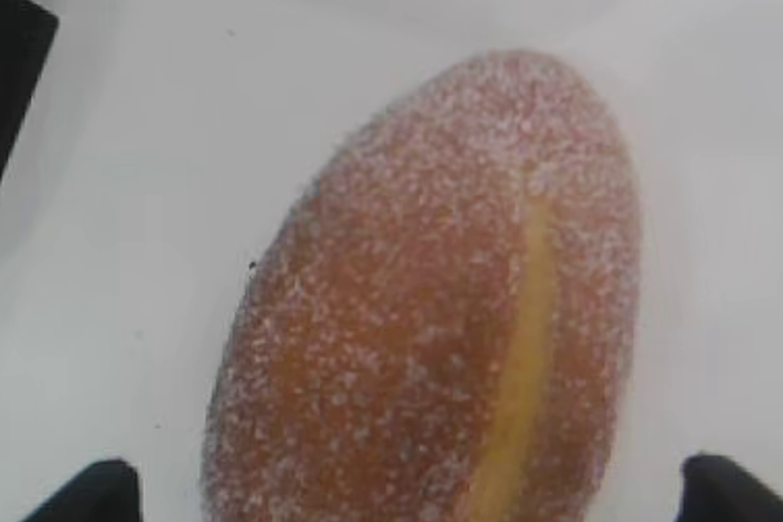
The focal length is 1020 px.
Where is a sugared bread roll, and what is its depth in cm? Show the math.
Pixel: (412, 419)
Opposite edges: (234, 332), (613, 426)
Apparent size = sqrt((613 - 234)^2 + (426 - 332)^2) = 390 px
Real size ≈ 5.8 cm
Depth = focal length * real size / apparent size = 1020 * 5.8 / 390 = 15.2 cm
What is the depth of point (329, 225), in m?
0.149
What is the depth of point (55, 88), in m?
0.224
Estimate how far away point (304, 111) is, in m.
0.212
